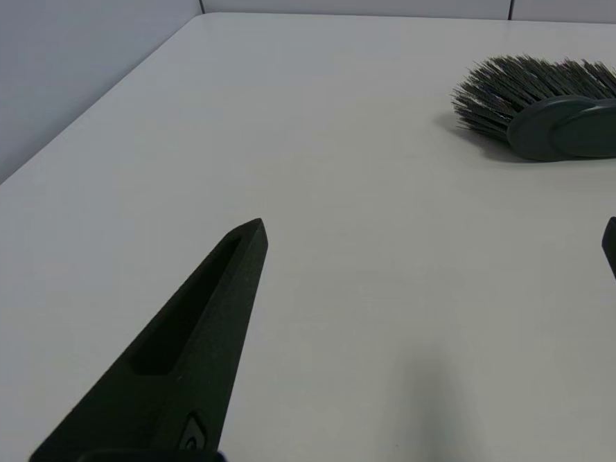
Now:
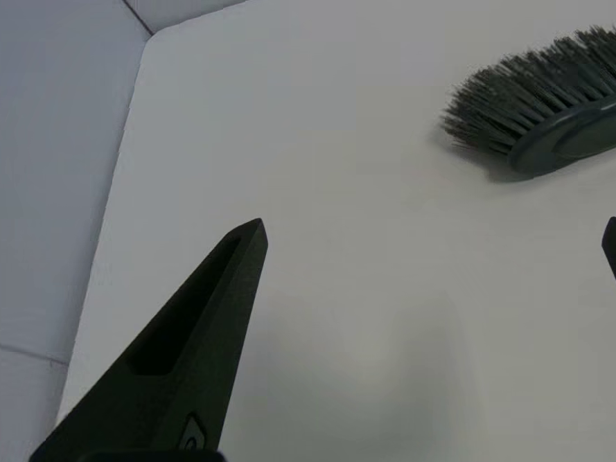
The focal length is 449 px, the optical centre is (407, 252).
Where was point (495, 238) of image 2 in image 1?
[477, 193]
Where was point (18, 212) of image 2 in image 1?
[11, 47]
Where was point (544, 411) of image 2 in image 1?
[499, 328]
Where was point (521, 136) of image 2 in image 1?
[522, 108]
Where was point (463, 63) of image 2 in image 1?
hidden
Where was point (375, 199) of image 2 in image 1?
[370, 147]
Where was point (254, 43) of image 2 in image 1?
[295, 37]
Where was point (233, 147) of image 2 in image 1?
[246, 90]
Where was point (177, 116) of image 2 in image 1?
[201, 61]
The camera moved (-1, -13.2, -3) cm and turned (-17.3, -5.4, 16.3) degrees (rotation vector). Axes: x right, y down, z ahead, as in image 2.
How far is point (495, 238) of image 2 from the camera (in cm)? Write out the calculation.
Match in image 1: (477, 193)
Lens distortion: small
With the camera's turn undone = (477, 193) rotated by (17.3, 5.4, -16.3) degrees = (487, 17)
Parallax in y = 17 − 238 = -221 px
Pixels from centre = 17 − 252 = -235 px
Depth = (focal length × move down − pixels from centre × move ahead) ÷ parallax = (449 × (-13.2) − (-235) × (-3)) ÷ (-221) = (-5926.8 − 705) ÷ (-221) = -6631.8 ÷ (-221) = 30.0 cm
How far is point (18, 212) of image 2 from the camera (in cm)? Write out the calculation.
Match in image 1: (11, 47)
Lens distortion: small
With the camera's turn undone = (11, 47) rotated by (17.3, 5.4, -16.3) degrees = (-35, 17)
Parallax in y = 17 − 212 = -195 px
Pixels from centre = 17 − 252 = -235 px
Depth = (focal length × move down − pixels from centre × move ahead) ÷ parallax = (449 × (-13.2) − (-235) × (-3)) ÷ (-195) = (-5926.8 − 705) ÷ (-195) = -6631.8 ÷ (-195) = 34.0 cm
